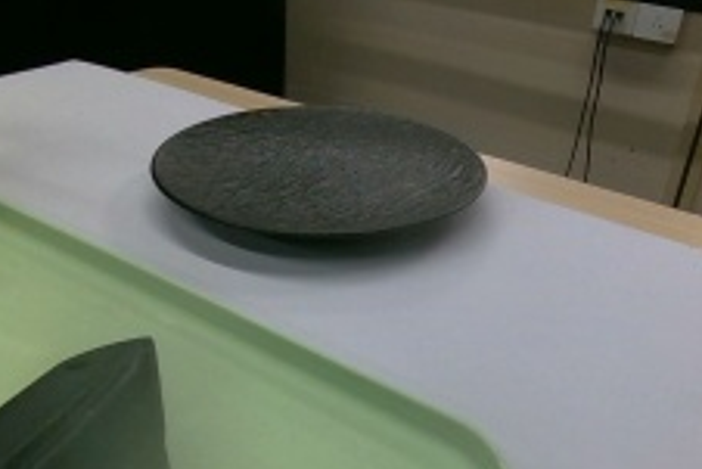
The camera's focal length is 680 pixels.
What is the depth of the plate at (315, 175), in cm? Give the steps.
Actual size ≈ 20.5 cm
Edges: (150, 173), (486, 173)
Size in pixels = 486 - 150 = 336 px
Distance from the camera = focal length * actual size / size in pixels = 680 * 20.5 / 336 = 41.5 cm
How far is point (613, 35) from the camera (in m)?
1.409
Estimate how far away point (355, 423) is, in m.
0.263
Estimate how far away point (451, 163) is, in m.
0.451
